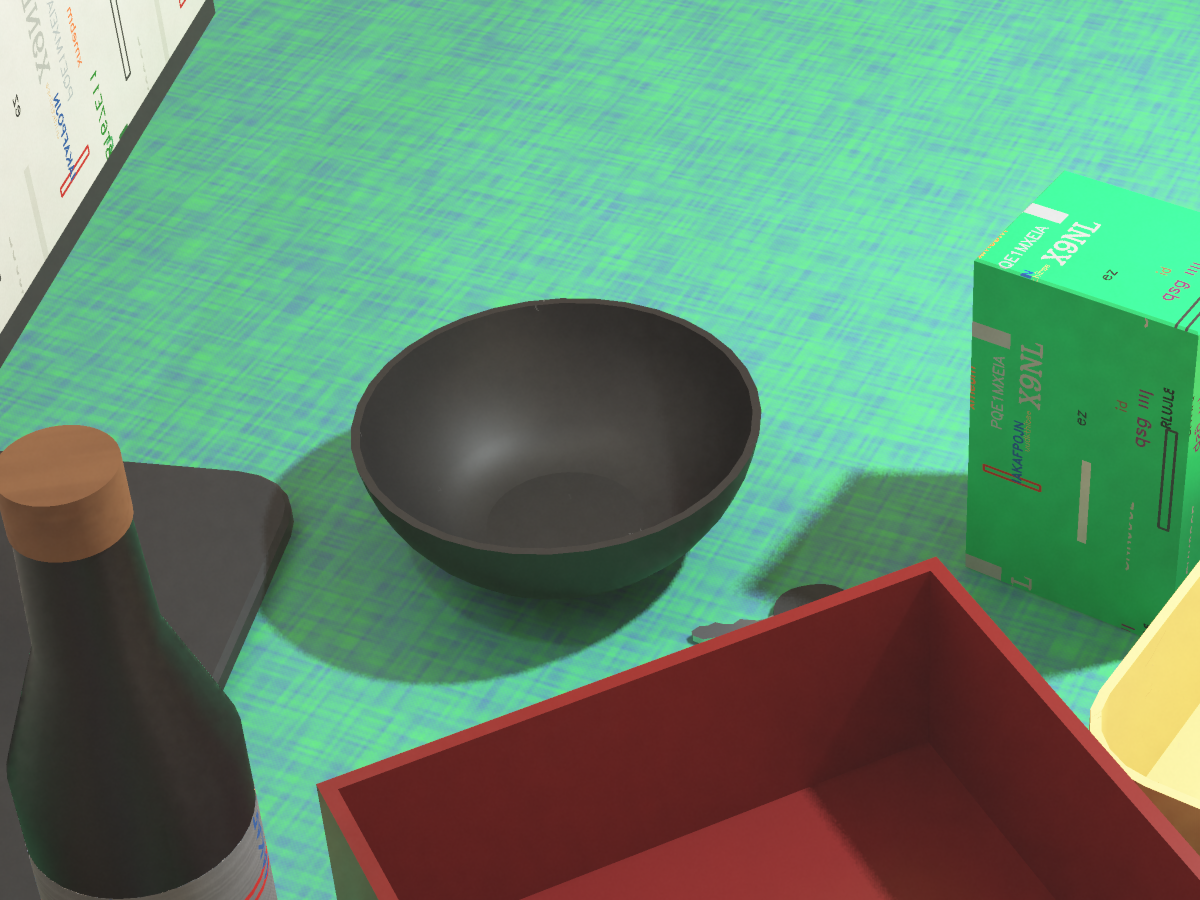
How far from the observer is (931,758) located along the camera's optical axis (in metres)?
0.86

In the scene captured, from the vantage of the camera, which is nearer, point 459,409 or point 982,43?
point 459,409

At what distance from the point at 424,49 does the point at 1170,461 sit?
0.49 m

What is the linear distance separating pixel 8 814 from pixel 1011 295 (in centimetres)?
35.3

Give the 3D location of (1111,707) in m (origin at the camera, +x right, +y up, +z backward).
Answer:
(0.149, -0.075, -0.798)

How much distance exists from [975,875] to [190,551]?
30.0 cm

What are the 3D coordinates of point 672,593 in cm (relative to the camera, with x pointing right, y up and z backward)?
(2.5, -4.9, -93.5)

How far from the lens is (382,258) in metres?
1.10

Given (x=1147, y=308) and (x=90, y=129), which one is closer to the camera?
(x=1147, y=308)

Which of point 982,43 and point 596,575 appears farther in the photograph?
point 982,43

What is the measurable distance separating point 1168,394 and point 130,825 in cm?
35.0

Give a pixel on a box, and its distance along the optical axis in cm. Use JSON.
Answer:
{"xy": [1088, 402], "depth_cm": 86.0}

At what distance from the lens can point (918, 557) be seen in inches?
37.08

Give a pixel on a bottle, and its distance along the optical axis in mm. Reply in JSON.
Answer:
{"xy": [116, 701], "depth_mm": 662}

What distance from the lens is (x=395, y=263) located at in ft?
3.60

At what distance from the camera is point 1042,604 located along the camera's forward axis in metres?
0.92

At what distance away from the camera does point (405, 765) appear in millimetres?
775

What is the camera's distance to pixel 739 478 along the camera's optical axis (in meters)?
0.91

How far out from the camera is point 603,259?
109.2cm
